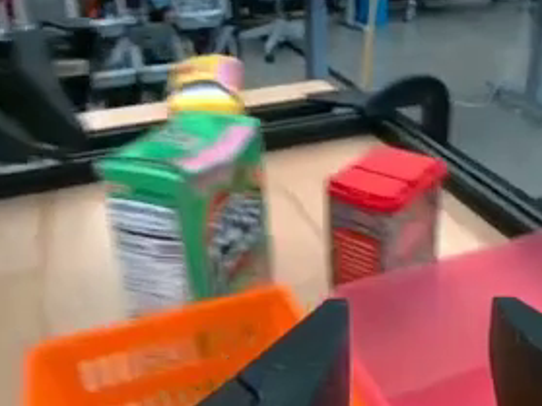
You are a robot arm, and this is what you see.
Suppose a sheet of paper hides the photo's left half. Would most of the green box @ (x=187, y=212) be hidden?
Yes
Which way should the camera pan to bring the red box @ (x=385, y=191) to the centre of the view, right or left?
Right
